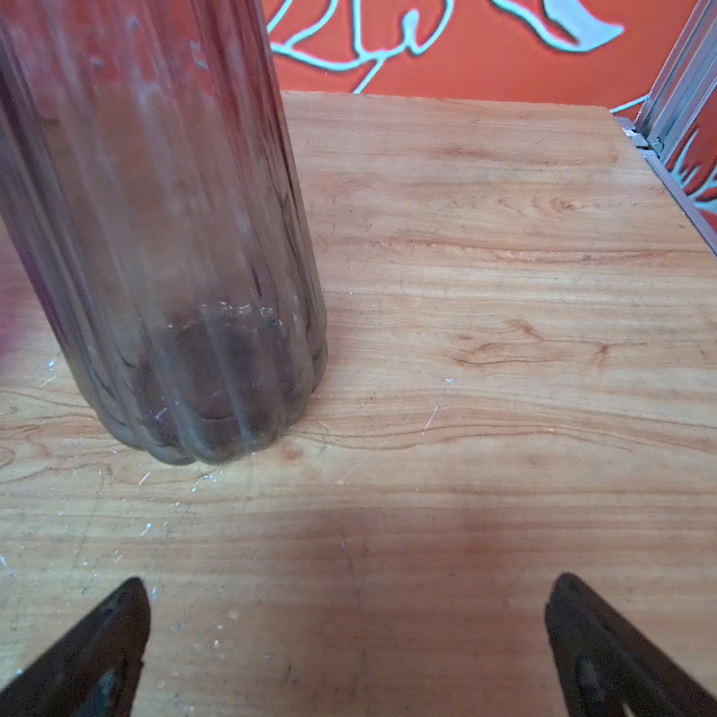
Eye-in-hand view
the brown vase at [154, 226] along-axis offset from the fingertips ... 5 centimeters.
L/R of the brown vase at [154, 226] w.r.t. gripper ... Left.
